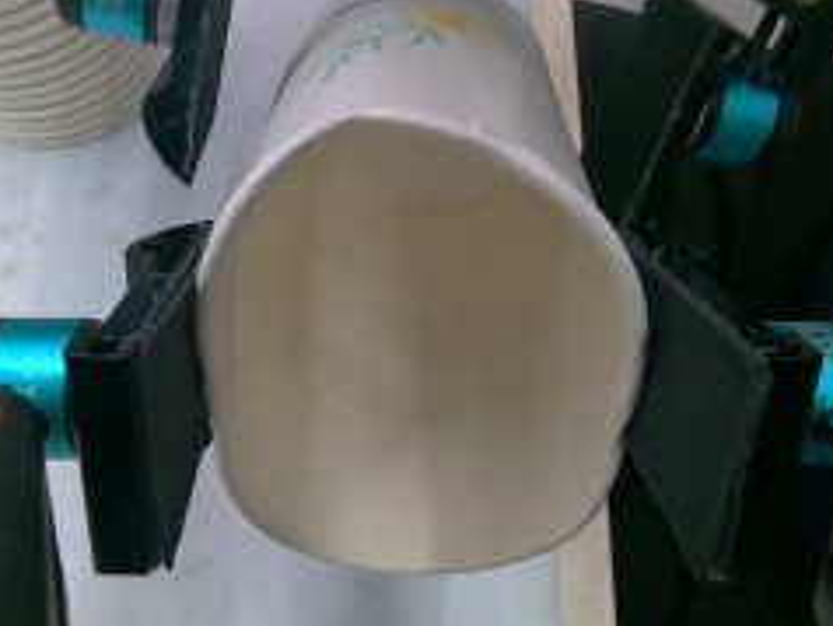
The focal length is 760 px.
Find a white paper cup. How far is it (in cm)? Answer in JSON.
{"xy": [407, 438], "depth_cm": 10.2}
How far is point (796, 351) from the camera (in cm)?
7.0
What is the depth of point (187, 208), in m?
0.21
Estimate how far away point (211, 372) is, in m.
0.09
